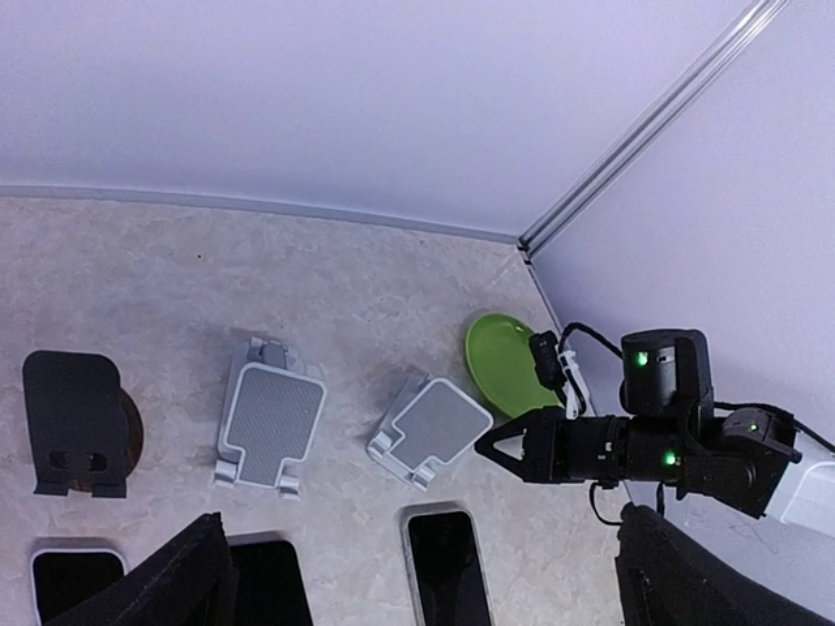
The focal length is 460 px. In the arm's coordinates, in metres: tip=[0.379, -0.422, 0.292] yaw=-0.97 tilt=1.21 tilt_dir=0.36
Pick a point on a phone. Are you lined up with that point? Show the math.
Phone: pixel (441, 547)
Going straight down, the gripper lands at: (228, 589)
Gap right in the image ≈ 0.180 m
Gap up in the image ≈ 0.056 m
Image right, in the arm's axes = (cos(yaw), sin(yaw)) = (cos(-0.97), sin(-0.97)) = (0.565, -0.825)
Image up, in the arm's axes = (-sin(yaw), cos(yaw)) = (0.825, 0.565)
Move = gap right · image right + gap up · image up = 0.180 · (0.565, -0.825) + 0.056 · (0.825, 0.565) = (0.148, -0.117) m
Goal = tip + move = (0.379, -0.422) + (0.148, -0.117) = (0.527, -0.539) m
Distance to move = √(0.148² + (-0.117)²) = 0.189 m
Lined up (within 0.02 m)? 0.189 ≥ 0.02, so no
